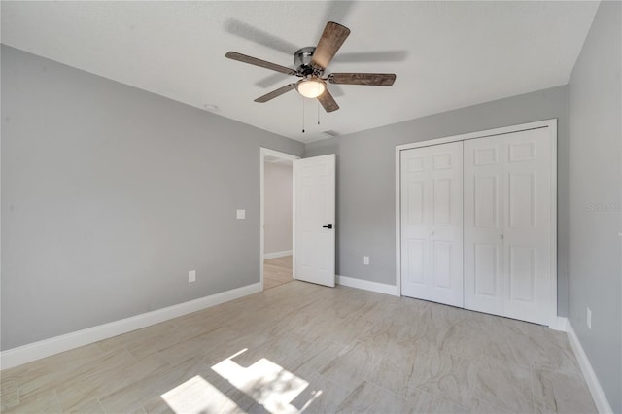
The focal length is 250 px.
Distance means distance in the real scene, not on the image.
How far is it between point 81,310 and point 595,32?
450 centimetres

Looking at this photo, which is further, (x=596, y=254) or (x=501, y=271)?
(x=501, y=271)

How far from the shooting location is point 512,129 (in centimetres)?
276

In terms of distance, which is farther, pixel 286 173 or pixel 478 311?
pixel 286 173

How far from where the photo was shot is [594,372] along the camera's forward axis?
5.36 feet

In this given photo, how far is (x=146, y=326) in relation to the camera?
2596 millimetres

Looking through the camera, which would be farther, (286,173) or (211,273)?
(286,173)

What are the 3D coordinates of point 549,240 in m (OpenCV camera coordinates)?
(2.48, 0.35, 2.57)

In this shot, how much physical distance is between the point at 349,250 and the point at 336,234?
334mm

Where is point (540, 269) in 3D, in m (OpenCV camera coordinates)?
(2.42, 0.66, 2.61)

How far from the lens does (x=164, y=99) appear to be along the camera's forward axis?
279 centimetres

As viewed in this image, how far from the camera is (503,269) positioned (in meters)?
2.81

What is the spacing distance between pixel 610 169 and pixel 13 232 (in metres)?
4.11

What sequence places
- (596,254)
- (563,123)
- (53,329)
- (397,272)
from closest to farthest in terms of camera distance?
1. (596,254)
2. (53,329)
3. (563,123)
4. (397,272)

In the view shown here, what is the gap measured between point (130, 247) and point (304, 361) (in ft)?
6.70

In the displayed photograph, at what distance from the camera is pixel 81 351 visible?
7.04 feet

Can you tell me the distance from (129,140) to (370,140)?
10.1ft

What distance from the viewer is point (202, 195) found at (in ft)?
10.2

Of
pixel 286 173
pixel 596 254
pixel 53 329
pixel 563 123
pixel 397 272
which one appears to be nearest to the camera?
pixel 596 254

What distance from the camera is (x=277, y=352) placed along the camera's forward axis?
2148 millimetres

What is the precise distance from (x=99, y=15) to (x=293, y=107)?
183 cm

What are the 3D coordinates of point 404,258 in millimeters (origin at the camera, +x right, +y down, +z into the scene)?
(1325, 721, 3500)

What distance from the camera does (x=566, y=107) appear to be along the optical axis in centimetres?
251
